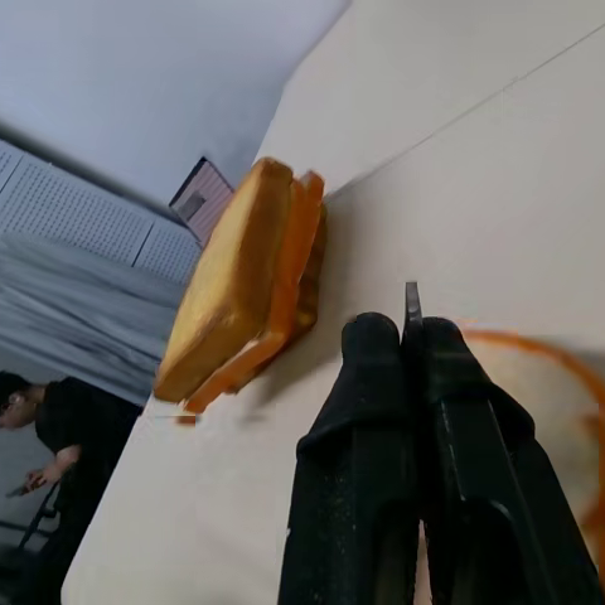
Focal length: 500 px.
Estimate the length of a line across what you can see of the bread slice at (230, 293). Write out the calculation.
Actual size ≈ 14.2 cm
Edges: (191, 394), (282, 165)
Apparent size = √((282 - 191)² + (394 - 165)²) = 246 px
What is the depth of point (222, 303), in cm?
23.0
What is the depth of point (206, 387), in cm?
27.7
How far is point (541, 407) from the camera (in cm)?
12.9
